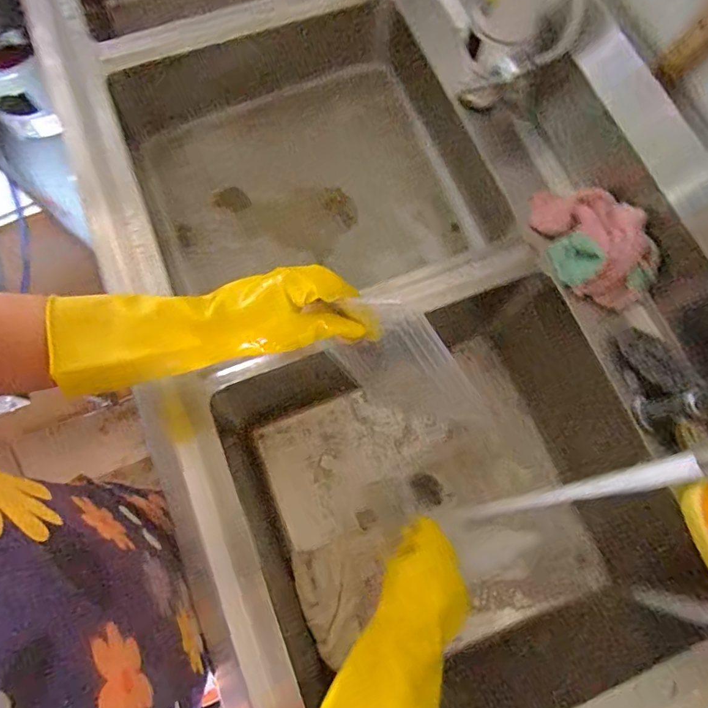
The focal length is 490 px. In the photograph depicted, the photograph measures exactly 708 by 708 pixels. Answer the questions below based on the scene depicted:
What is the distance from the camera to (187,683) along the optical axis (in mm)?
367

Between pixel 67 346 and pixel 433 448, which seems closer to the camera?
pixel 67 346

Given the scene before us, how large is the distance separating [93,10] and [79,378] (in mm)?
1020

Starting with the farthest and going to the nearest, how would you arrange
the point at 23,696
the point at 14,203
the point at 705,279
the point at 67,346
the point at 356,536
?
the point at 14,203, the point at 356,536, the point at 705,279, the point at 67,346, the point at 23,696

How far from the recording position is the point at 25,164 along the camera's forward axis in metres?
1.071

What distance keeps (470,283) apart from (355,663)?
1.366 ft

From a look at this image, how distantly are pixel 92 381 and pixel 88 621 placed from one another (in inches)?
7.42

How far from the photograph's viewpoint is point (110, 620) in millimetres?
286

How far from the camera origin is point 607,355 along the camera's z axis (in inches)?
22.32

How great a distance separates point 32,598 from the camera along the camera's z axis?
0.238 metres

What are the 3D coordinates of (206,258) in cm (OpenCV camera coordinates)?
(-23.1, -14.8, 76.1)

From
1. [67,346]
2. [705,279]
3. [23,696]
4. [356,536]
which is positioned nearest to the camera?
[23,696]

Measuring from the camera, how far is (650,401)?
534mm

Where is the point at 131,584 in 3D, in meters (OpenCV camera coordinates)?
(-0.158, 0.164, 0.340)

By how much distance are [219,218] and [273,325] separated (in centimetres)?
40.3

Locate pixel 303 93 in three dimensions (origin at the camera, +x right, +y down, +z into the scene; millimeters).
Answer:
(-83, -422, 800)

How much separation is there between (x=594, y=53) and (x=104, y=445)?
1.511 metres

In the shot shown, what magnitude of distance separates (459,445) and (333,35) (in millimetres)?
658

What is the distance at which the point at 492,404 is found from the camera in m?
0.769

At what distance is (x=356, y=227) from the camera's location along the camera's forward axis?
2.480 ft

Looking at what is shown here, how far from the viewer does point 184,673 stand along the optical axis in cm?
36.6

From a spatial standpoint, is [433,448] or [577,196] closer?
[577,196]
